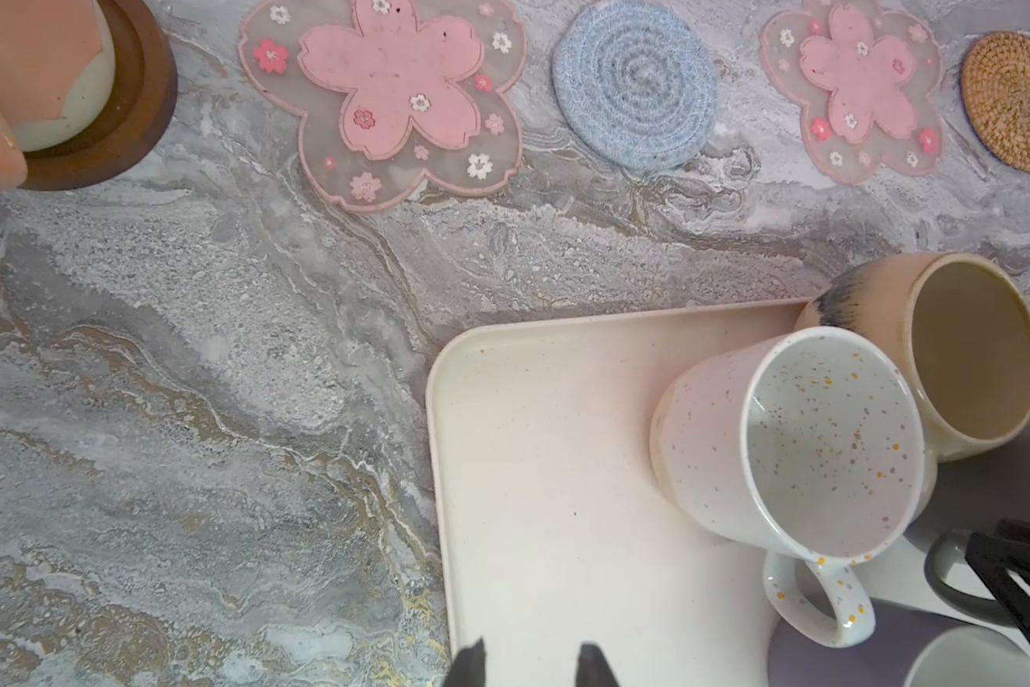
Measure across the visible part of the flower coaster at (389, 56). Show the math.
Real size ≈ 14.5 cm
Edge pixels: (298, 134), (513, 8)
Apparent size = sqrt((513 - 298)^2 + (134 - 8)^2) = 249 px
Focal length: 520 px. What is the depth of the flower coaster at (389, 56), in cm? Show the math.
Depth = focal length * real size / apparent size = 520 * 14.5 / 249 = 30.3 cm
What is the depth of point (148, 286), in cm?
24.9
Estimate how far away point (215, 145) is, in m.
0.264
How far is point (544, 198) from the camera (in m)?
0.303
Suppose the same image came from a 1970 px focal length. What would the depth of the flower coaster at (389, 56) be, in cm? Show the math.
Depth = focal length * real size / apparent size = 1970 * 14.5 / 249 = 114.7 cm
